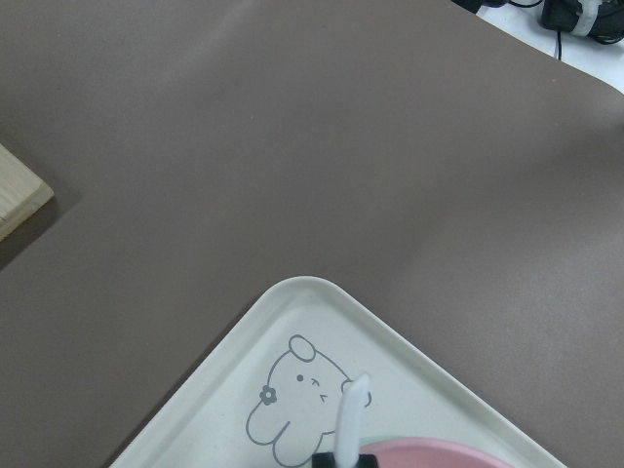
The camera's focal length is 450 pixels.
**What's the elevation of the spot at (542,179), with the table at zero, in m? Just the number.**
0.000

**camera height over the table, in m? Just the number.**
0.280

